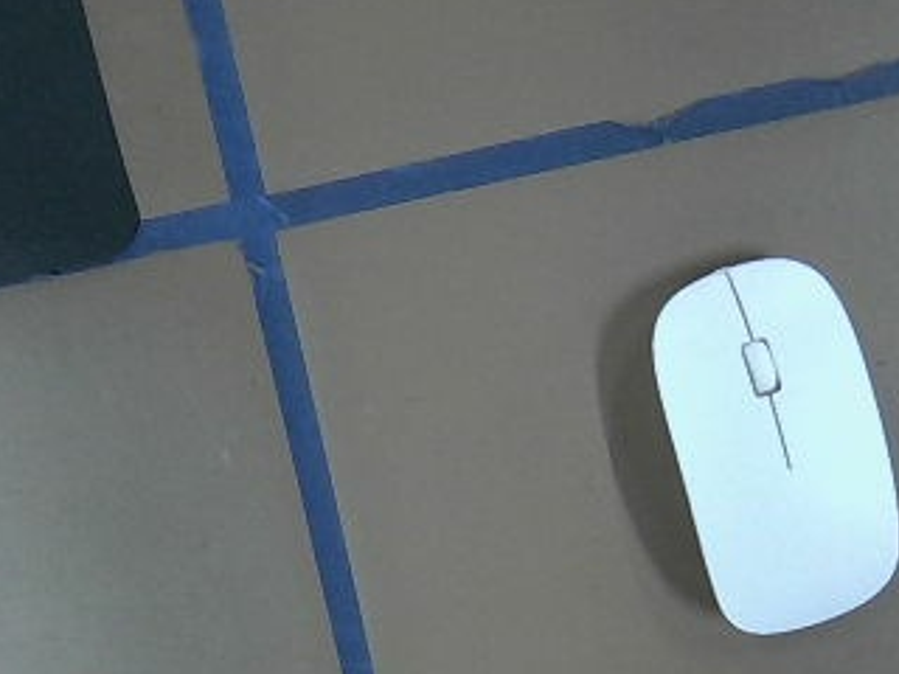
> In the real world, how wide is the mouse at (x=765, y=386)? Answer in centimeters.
5.7 cm, roughly.
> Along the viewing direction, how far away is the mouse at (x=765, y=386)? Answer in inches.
The mouse at (x=765, y=386) sits about 13.6 in away.
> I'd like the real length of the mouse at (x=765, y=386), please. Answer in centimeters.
It's 10.3 cm long.
